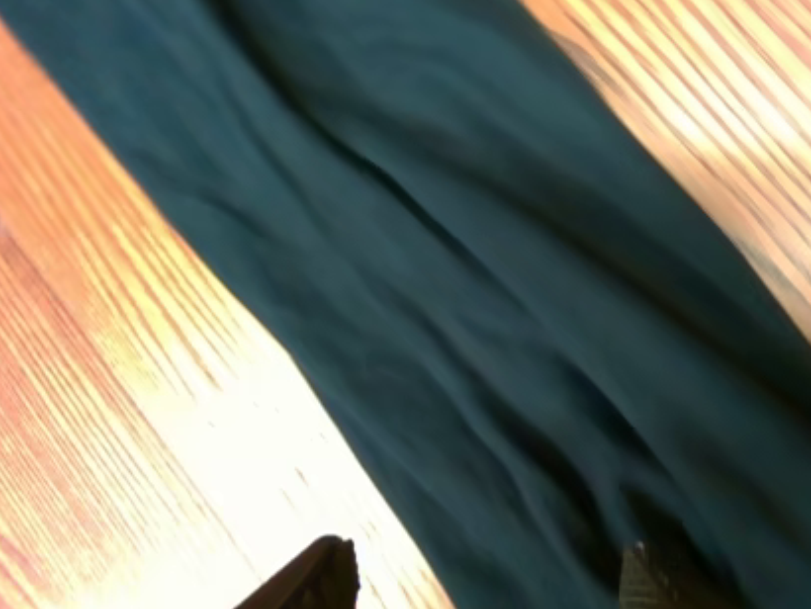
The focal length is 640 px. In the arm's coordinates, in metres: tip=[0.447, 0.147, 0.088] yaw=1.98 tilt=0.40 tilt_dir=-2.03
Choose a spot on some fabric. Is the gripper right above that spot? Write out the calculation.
Fabric: pixel (582, 396)
Where the gripper would land: (573, 418)
Offset right in the picture ≈ 0.003 m
Offset up in the picture ≈ 0.006 m
Picture right, in the arm's axes = (cos(yaw), sin(yaw)) = (cos(1.98), sin(1.98)) = (-0.398, 0.917)
Picture up, in the arm's axes = (-sin(yaw), cos(yaw)) = (-0.917, -0.398)
Move = offset right · picture right + offset up · picture up = 0.003 · (-0.398, 0.917) + 0.006 · (-0.917, -0.398) = (-0.007, 0.000) m
Target = tip + move = (0.447, 0.147) + (-0.007, 0.000) = (0.440, 0.147) m
Distance to move = √((-0.007)² + 0.000²) = 0.007 m
Lined up (within 0.02 m)? 0.007 < 0.02, so yes
